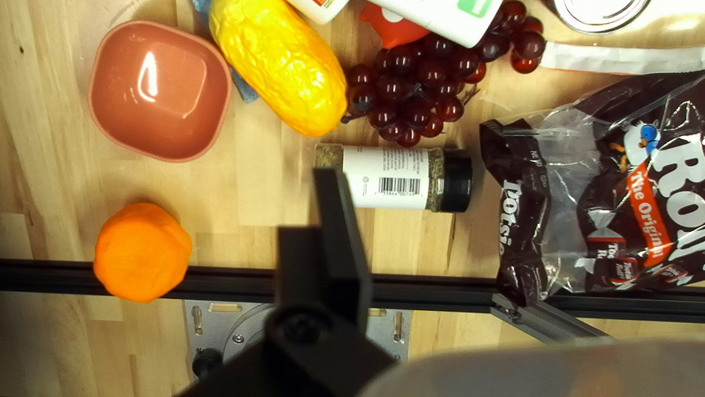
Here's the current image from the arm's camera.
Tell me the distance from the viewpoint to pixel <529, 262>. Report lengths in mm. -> 494 mm
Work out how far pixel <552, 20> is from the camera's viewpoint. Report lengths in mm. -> 475 mm
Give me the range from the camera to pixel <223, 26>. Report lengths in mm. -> 430 mm
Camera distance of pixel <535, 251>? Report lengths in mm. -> 490 mm
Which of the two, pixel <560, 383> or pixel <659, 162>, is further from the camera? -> pixel <659, 162>
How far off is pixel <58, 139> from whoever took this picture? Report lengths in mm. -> 509 mm
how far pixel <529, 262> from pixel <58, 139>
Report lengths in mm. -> 355 mm
